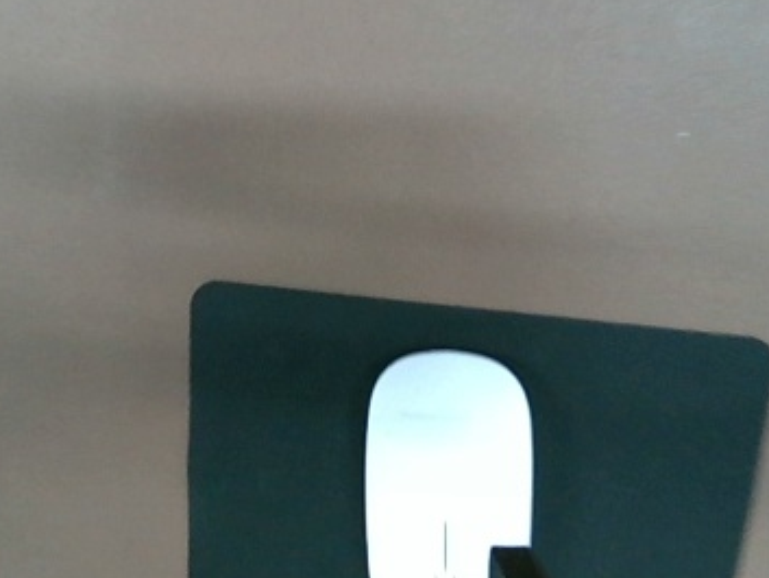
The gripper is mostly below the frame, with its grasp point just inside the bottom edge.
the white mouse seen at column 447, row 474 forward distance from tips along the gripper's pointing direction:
12.8 cm.
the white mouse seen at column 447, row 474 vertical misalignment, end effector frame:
2.9 cm down.
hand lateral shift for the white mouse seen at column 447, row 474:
6.3 cm to the right.
